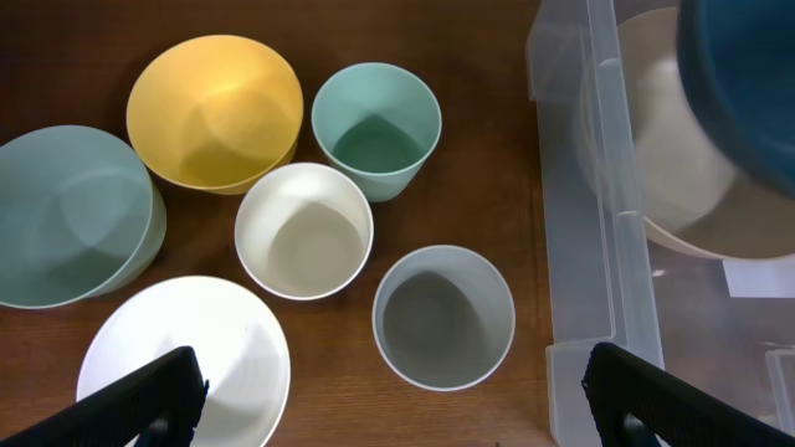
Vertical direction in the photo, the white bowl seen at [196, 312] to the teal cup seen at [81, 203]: up.
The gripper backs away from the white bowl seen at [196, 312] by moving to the right.
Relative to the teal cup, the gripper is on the right.
